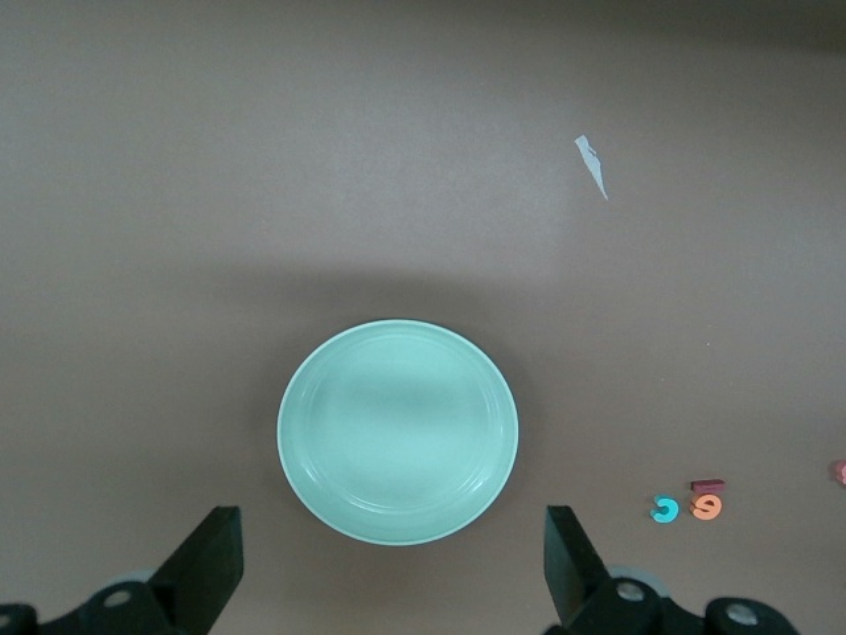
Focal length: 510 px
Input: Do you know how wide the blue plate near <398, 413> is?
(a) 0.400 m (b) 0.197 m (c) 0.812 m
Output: (b) 0.197 m
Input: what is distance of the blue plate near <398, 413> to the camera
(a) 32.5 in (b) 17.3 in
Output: (b) 17.3 in
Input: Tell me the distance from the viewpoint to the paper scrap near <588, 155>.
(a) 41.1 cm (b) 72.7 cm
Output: (a) 41.1 cm
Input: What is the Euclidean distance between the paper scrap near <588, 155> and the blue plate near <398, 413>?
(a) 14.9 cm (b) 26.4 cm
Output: (b) 26.4 cm
